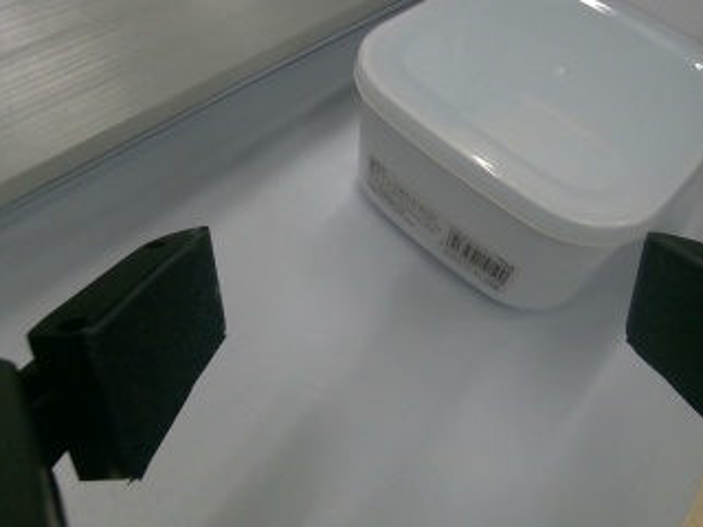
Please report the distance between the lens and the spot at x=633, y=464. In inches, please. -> It's roughly 6.1 inches from the lens.
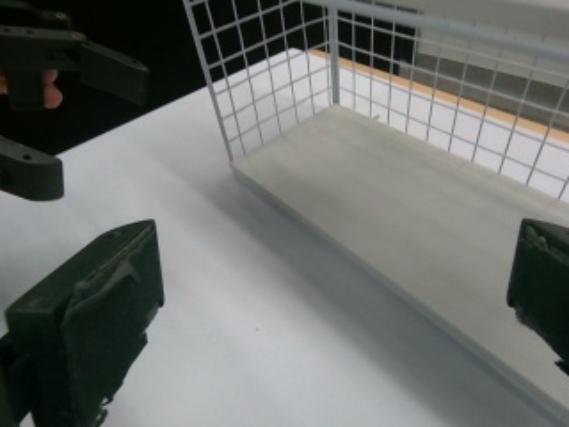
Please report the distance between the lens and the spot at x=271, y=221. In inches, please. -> It's roughly 13.9 inches from the lens.
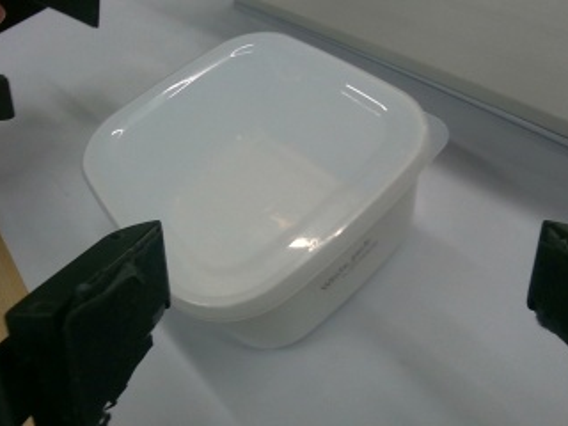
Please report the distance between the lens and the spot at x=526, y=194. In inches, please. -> It's roughly 7.0 inches from the lens.
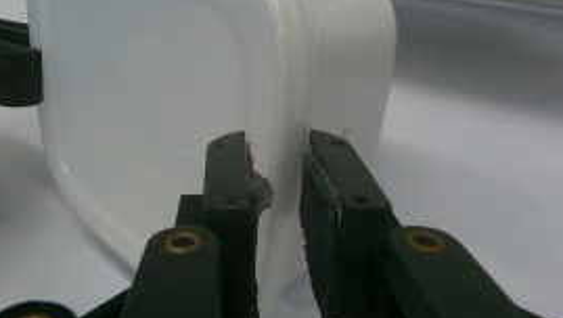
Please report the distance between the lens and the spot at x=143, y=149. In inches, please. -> It's roughly 6.2 inches from the lens.
